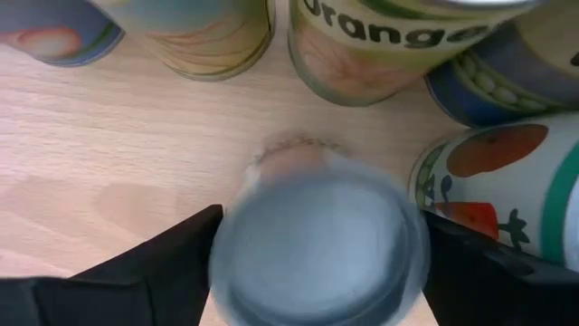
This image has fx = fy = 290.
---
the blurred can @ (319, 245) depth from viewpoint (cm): 8.8
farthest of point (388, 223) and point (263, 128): point (263, 128)
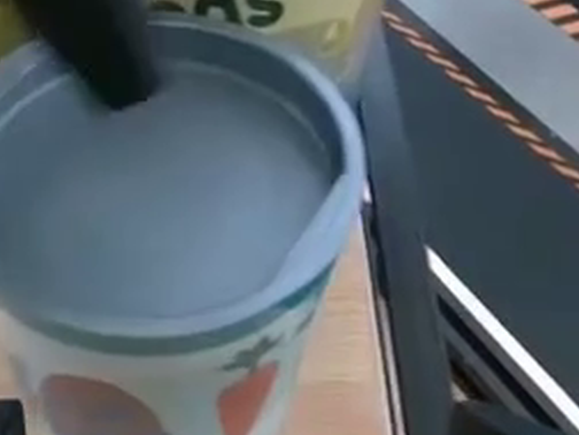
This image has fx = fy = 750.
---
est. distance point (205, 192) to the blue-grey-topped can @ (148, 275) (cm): 1.6
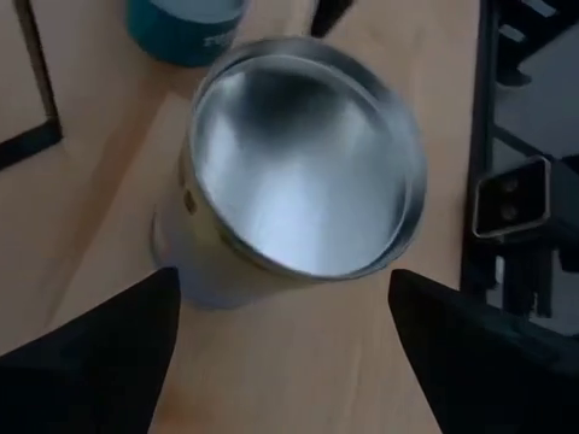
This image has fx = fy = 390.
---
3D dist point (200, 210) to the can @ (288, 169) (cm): 2.7
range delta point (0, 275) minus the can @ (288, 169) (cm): 4.0
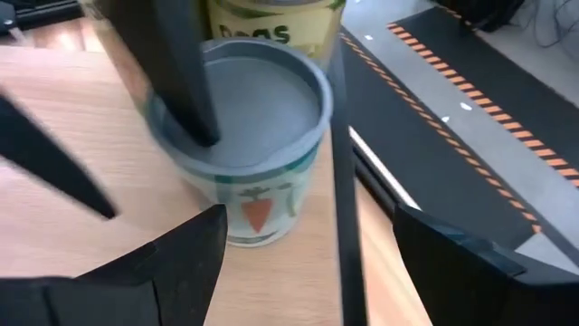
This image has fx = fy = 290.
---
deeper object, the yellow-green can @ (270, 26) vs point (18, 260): point (18, 260)
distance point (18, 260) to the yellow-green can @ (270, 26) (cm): 17.2
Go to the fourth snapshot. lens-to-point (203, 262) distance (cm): 8.2
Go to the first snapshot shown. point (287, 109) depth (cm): 14.9
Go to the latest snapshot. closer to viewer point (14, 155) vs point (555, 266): point (14, 155)
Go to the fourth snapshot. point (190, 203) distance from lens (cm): 17.2
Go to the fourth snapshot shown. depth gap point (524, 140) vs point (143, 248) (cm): 141.2
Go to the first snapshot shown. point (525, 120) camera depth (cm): 10.2
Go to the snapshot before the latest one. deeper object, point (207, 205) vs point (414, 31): point (414, 31)
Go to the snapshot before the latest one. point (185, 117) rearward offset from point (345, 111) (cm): 8.5
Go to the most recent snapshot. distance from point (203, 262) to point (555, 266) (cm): 159.7
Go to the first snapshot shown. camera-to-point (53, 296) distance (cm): 3.8
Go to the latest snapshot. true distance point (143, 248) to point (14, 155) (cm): 3.3
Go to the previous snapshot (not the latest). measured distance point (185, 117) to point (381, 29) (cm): 18.0
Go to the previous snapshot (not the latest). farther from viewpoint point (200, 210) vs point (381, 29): point (381, 29)
